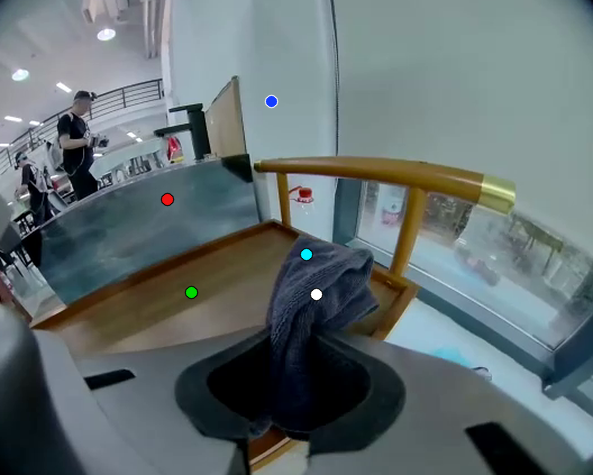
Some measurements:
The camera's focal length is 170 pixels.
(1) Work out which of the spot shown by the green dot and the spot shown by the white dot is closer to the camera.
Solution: The spot shown by the white dot.
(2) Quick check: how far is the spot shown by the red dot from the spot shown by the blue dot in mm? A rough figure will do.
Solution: 312 mm.
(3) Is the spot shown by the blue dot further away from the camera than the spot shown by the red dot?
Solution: Yes.
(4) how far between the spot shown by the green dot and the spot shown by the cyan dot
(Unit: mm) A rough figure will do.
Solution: 183 mm.
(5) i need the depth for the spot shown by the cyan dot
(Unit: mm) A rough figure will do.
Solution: 118 mm.
